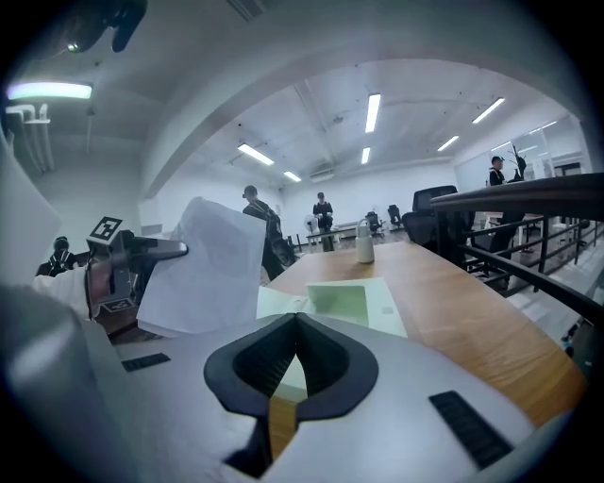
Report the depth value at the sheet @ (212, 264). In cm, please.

Approximately 25.2 centimetres.

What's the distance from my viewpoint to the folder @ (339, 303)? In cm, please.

37.2 centimetres, roughly.

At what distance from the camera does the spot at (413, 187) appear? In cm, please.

Its depth is about 440.0 centimetres.

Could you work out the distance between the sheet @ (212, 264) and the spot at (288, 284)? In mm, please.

412 millimetres or so.

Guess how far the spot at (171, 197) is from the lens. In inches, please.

That's 85.5 inches.

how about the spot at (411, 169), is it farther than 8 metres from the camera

no

